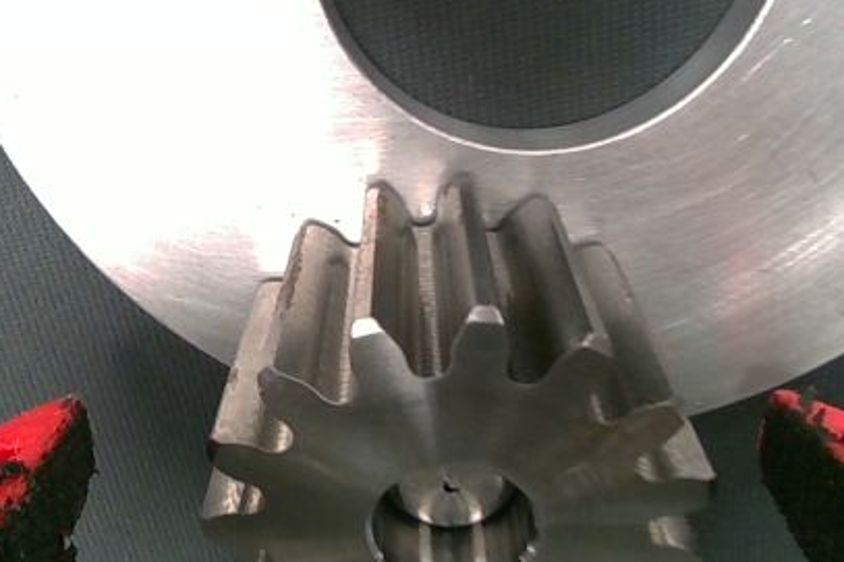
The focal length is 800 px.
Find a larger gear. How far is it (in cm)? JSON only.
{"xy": [459, 446], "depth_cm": 7.8}
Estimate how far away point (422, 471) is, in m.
0.08
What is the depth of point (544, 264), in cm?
8.5
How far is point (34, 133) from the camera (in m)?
0.10
